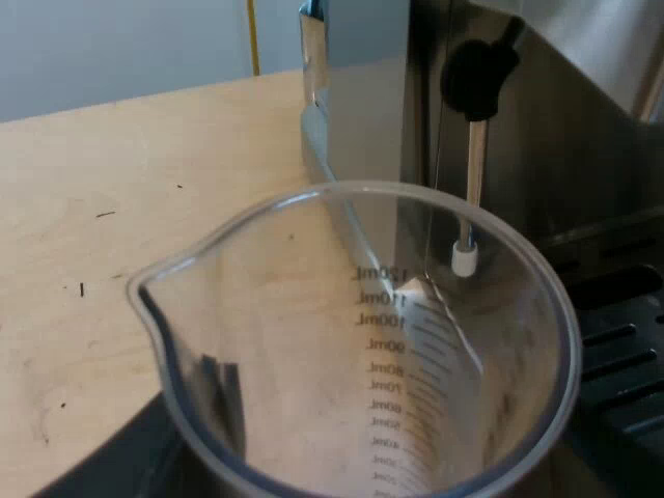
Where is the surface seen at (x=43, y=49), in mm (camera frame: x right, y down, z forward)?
(-409, -297, 873)

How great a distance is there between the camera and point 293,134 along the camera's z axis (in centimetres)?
51.5

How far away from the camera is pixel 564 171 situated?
0.314 meters

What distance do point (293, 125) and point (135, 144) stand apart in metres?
0.128

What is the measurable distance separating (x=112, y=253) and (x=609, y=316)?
0.310 meters

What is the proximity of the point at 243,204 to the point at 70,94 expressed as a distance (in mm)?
609

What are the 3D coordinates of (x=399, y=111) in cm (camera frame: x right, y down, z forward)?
(2.6, -6.6, 27.0)

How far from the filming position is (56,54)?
34.80 inches

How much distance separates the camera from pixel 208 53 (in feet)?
3.164

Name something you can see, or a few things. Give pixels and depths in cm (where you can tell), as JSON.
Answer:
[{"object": "wand", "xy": [475, 187], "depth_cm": 26.9}, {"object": "dark tray grille", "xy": [623, 342], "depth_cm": 30.2}, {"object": "black knob", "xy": [477, 73], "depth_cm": 23.3}, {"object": "measuring glass", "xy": [363, 342]}]

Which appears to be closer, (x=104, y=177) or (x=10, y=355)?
(x=10, y=355)

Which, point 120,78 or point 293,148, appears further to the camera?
point 120,78

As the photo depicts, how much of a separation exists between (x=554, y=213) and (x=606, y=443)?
26.7 cm

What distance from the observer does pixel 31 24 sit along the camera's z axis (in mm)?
846

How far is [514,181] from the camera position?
0.303m

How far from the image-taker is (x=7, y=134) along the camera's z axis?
0.522m

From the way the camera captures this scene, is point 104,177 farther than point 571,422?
Yes

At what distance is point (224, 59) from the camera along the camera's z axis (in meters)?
0.982
